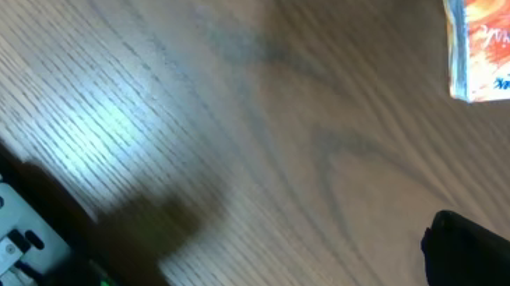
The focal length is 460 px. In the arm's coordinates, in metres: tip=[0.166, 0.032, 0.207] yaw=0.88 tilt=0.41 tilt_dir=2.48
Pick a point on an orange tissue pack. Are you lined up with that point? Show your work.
Orange tissue pack: pixel (495, 9)
Spot straight below the gripper: (204, 111)
Error right in the image ≈ 0.173 m
Error up in the image ≈ 0.069 m
Image right, in the arm's axes = (cos(yaw), sin(yaw)) = (cos(0.88), sin(0.88)) = (0.637, 0.771)
Image up, in the arm's axes = (-sin(yaw), cos(yaw)) = (-0.771, 0.637)
Move = error right × image right + error up × image up = 0.173 × (0.637, 0.771) + 0.069 × (-0.771, 0.637) = (0.057, 0.177) m
Goal = tip + move = (0.166, 0.032) + (0.057, 0.177) = (0.223, 0.209) m
Length of the move = √(0.057² + 0.177²) = 0.186 m
Lined up (within 0.02 m)? 0.186 ≥ 0.02, so no
